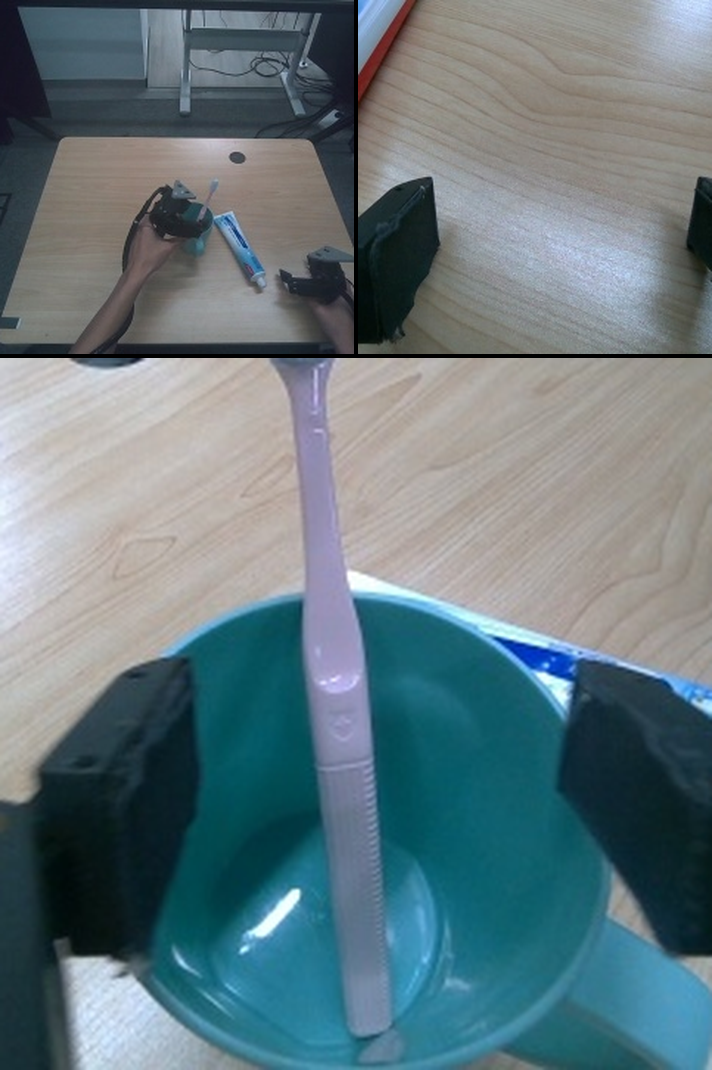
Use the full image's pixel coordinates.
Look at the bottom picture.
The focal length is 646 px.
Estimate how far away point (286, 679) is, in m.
0.148
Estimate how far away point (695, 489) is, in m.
0.310
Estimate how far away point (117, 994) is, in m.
0.180
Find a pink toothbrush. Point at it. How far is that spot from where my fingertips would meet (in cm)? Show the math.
Where the fingertips would meet: pixel (398, 725), depth ≈ 11.2 cm
Pink toothbrush: pixel (336, 697), depth ≈ 12.6 cm
Forward = object depth − fingertip depth = 12.6 − 11.2 = 1.4 cm
Right of the fingertips ≈ -1.1 cm
Down from the fingertips ≈ -0.5 cm
Distance = √(forward² + right² + down²) = √(1.4² + (-1.1)² + (-0.5)²) = 1.8 cm
